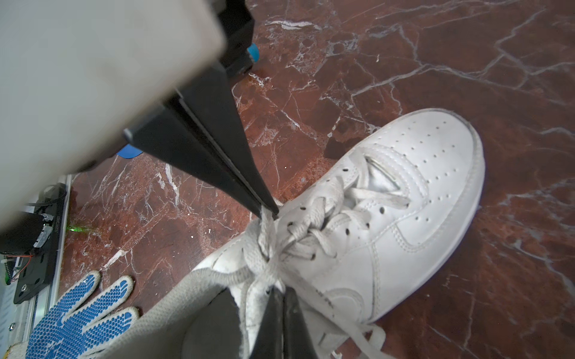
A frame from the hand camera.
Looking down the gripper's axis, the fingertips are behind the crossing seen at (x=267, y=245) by 1 cm.
